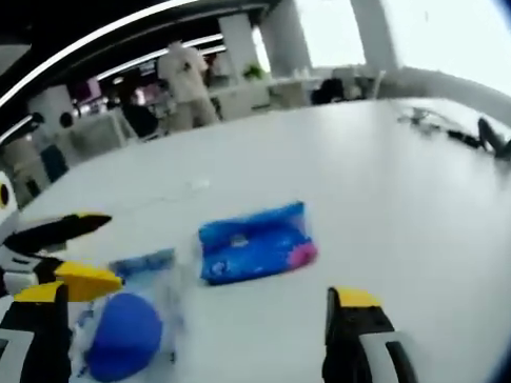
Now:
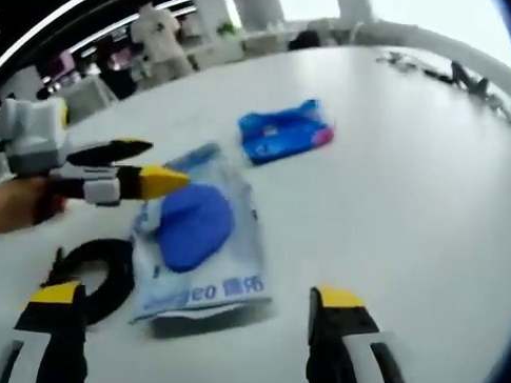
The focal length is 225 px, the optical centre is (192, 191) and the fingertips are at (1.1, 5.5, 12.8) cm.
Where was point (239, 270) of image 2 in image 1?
out of view
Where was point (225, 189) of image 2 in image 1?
[164, 310]
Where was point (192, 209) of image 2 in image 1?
[125, 324]
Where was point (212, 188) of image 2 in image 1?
[150, 305]
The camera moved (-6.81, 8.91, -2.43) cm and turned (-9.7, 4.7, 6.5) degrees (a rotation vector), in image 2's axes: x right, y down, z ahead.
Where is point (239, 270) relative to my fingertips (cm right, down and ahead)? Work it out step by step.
Same point in image 1: out of view, so can't triangulate
Depth by eye ~ 15.8 cm
Right of the camera ~ 3.6 cm
Down from the camera ~ 6.0 cm
Offset = (right, down, depth) - fingertips = (3.6, 6.0, 15.8) - (1.1, 5.5, 12.8) = (2.5, 0.5, 3.0) cm
Is that point where the fingertips would close? no
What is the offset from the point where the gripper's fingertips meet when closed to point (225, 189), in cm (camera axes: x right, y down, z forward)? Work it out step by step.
Same point in image 1: (164, 310)
Lens distortion: too large to triangulate
Depth by eye ~ 23.3 cm
Right of the camera = (x - centre x) * depth / focal length = (225 - 192) * 23.3 / 225 = 3.4 cm
Down from the camera = (y - centre y) * depth / focal length = (189 - 191) * 23.3 / 225 = -0.2 cm
Offset = (right, down, depth) - fingertips = (3.4, -0.2, 23.3) - (1.1, 5.5, 12.8) = (2.3, -5.7, 10.5) cm
Is that point where the fingertips would close? no
